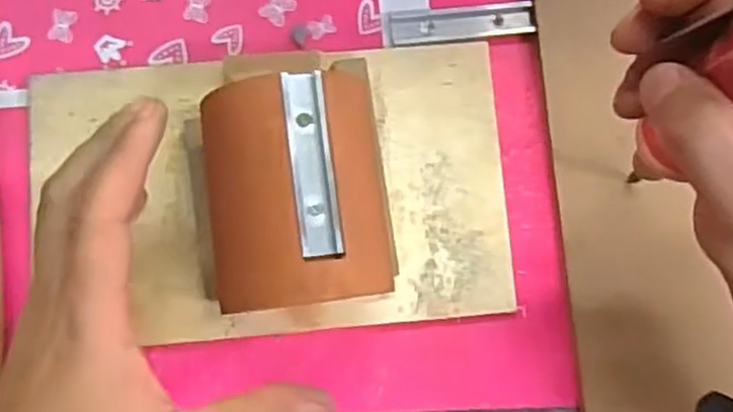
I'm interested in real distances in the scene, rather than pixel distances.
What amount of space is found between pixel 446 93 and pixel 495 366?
0.478 feet

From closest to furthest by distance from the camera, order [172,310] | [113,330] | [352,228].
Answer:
[113,330] < [352,228] < [172,310]

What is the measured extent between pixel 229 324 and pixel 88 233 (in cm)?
12.7

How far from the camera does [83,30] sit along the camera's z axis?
391 mm

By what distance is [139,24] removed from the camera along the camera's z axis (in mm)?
395

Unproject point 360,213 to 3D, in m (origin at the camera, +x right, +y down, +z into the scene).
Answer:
(-0.003, 0.003, 0.325)

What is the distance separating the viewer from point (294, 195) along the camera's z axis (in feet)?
1.016

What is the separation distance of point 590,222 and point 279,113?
0.181 meters

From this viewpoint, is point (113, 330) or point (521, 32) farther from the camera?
point (521, 32)

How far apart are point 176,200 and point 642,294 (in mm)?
242

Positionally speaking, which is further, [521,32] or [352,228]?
[521,32]

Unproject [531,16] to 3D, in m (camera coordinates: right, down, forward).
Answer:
(0.090, -0.104, 0.411)

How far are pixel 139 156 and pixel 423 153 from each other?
0.171 m

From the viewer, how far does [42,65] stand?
385mm

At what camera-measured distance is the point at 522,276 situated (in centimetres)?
40.0

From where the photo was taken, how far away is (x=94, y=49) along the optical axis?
1.279 feet

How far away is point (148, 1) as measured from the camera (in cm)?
39.8

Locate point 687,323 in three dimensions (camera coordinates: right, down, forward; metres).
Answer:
(0.157, 0.057, 0.383)

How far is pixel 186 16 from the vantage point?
39.9 centimetres

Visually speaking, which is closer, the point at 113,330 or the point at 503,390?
the point at 113,330

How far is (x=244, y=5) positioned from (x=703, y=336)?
0.950 ft

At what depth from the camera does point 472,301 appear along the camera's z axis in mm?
395

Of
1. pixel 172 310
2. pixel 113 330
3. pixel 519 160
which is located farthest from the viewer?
pixel 519 160
